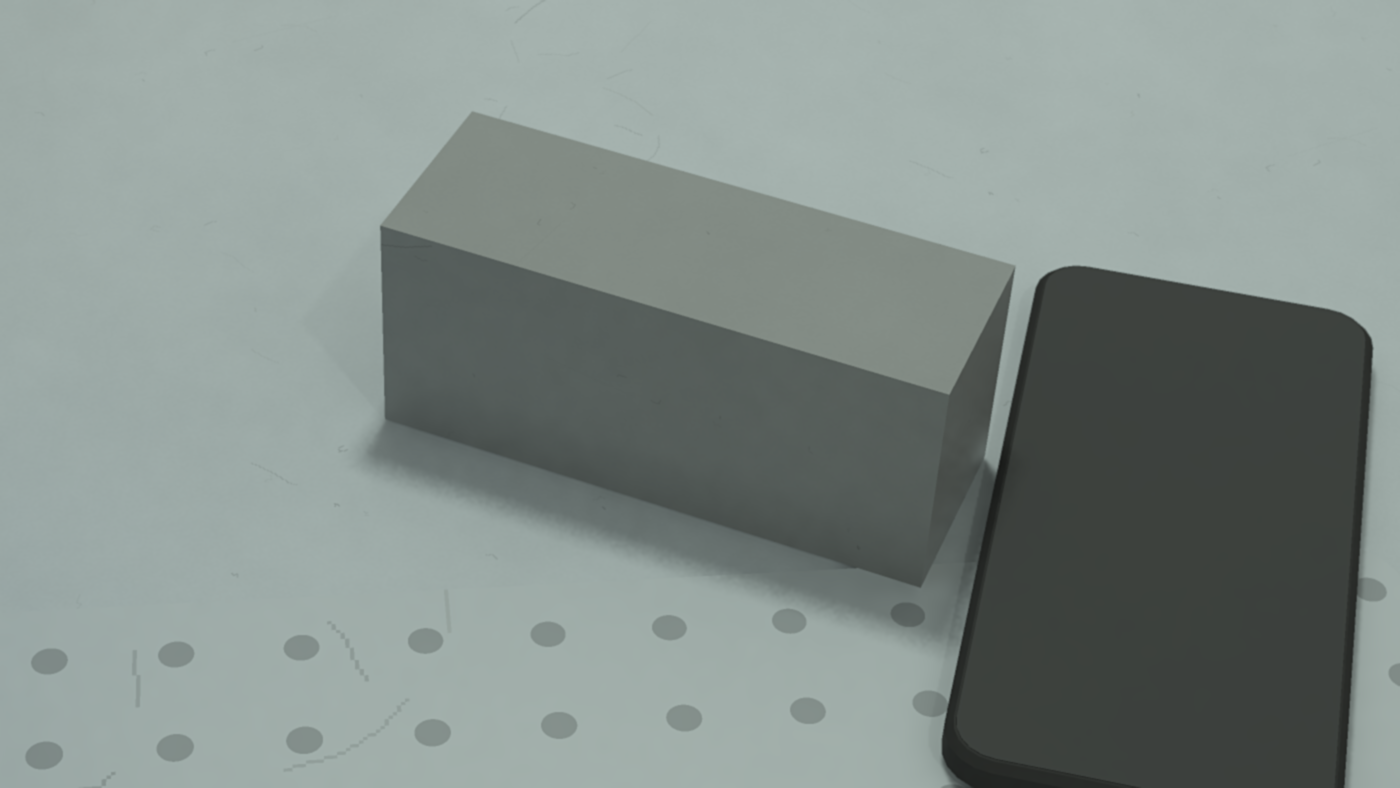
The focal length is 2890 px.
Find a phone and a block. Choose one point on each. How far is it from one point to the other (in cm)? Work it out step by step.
Phone: pixel (1168, 545), depth: about 54.5 cm
Block: pixel (692, 343), depth: about 52.8 cm
Gap in the image plane: about 9.7 cm
Depth gap = 54.5 - 52.8 = 1.7 cm
Distance = sqrt(gap in the image plane^2 + depth gap^2) = sqrt(9.7^2 + 1.7^2) = 9.8 cm
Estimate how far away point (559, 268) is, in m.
0.53
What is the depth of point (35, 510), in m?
0.55
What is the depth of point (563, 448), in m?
0.56
